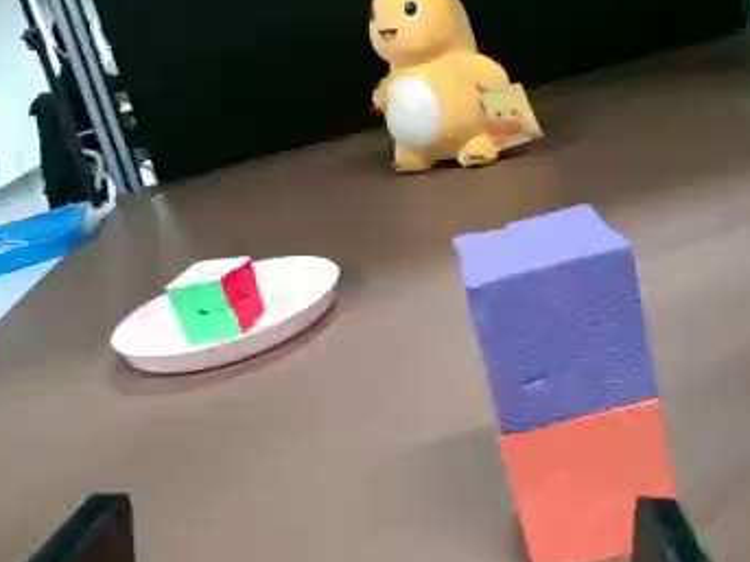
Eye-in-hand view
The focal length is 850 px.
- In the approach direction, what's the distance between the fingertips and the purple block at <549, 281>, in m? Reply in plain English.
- In the gripper's forward direction, the gap from the tips to the purple block at <549, 281> measures 0.142 meters.
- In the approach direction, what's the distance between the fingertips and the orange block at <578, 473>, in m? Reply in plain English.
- In the gripper's forward direction, the gap from the tips to the orange block at <578, 473> measures 0.155 meters.
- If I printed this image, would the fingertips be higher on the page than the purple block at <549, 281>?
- No.
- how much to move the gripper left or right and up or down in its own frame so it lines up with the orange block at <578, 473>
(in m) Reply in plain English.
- The alignment correction needed for the orange block at <578, 473> in the gripper's frame is 0.059 meters right and 0.059 meters down.
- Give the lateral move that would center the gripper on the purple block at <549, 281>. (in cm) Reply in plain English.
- With respect to the gripper tips, the lateral displacement of the purple block at <549, 281> is 4.6 centimeters right.
